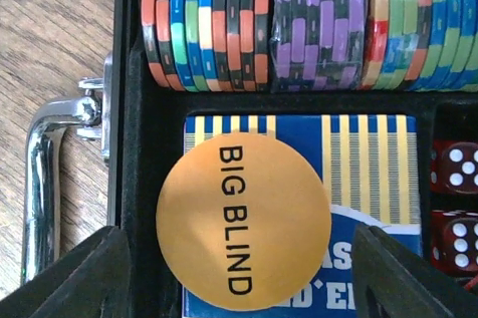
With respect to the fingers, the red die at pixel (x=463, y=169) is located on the right.
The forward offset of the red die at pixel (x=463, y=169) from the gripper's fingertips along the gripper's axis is 0.024 m.
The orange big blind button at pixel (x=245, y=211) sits 0.106 m from the camera.
